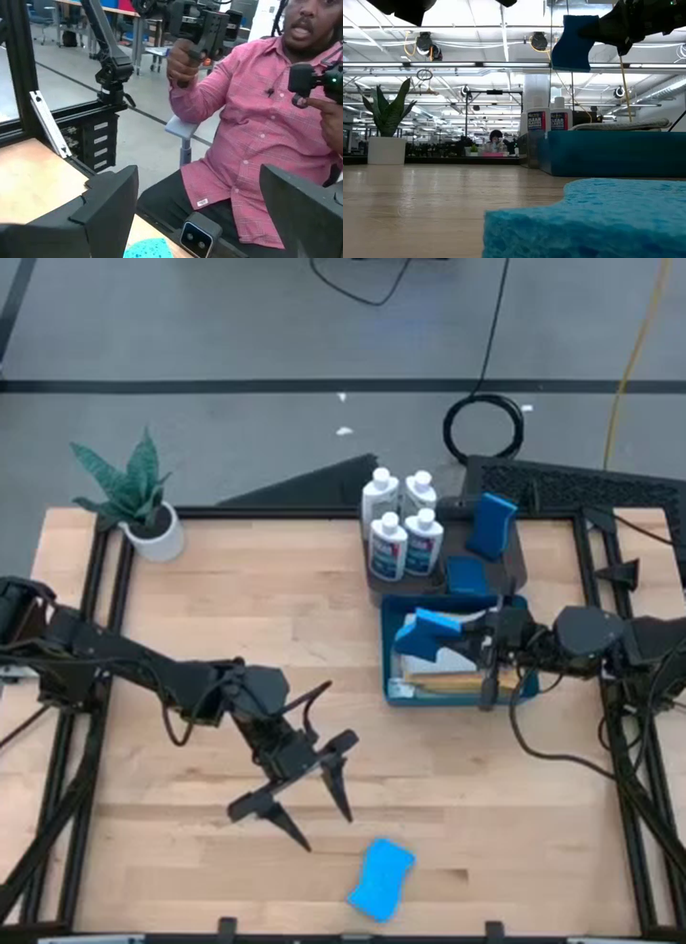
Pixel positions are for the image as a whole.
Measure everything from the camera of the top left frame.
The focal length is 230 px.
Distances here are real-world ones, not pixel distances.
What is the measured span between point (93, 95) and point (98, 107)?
7.628 ft

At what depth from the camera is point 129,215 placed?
0.297 ft

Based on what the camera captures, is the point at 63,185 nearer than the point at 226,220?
Yes

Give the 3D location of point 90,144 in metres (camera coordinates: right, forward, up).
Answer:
(-0.223, 0.642, -0.045)

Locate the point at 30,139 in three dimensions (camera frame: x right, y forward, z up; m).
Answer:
(-0.309, 0.510, -0.023)

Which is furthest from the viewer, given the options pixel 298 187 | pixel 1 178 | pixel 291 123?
pixel 291 123

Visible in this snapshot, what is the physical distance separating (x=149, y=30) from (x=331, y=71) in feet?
13.413

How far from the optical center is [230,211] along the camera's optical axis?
0.593 meters

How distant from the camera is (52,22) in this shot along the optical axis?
4.941 m

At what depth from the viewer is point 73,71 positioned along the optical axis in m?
3.533

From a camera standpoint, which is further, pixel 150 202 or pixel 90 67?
pixel 90 67

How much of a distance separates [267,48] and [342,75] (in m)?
0.328

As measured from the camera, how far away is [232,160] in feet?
2.049

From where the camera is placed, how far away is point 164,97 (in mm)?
3123

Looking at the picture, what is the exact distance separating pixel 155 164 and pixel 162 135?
0.476 m

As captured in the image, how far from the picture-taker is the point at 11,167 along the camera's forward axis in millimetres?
424

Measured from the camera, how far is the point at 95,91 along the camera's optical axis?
2977 mm

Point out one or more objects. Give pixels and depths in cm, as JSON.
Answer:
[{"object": "pink shirt", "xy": [268, 136], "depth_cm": 56.8}]
